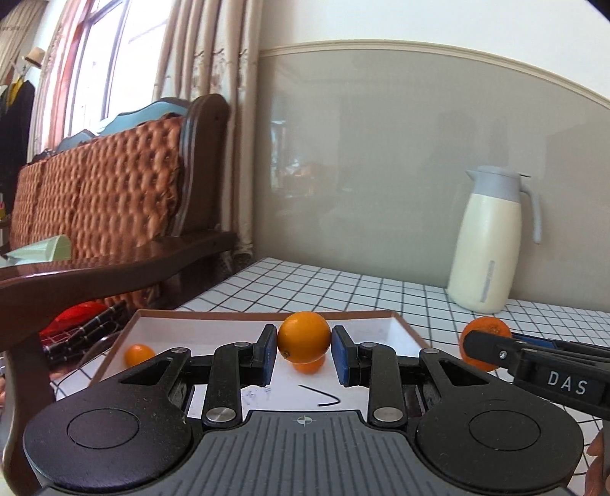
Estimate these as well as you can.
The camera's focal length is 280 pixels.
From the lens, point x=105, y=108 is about 98.5cm away.
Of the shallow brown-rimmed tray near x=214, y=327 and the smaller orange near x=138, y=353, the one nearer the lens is the smaller orange.
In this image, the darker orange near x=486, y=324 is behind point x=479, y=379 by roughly 9.9cm.
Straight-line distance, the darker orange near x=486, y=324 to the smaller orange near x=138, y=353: 31.8cm.
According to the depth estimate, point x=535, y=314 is 44.9cm from the camera.
